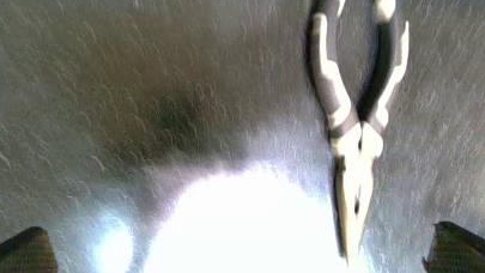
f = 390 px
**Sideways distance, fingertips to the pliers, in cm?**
right: 6.9

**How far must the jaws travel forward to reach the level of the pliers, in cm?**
14.9

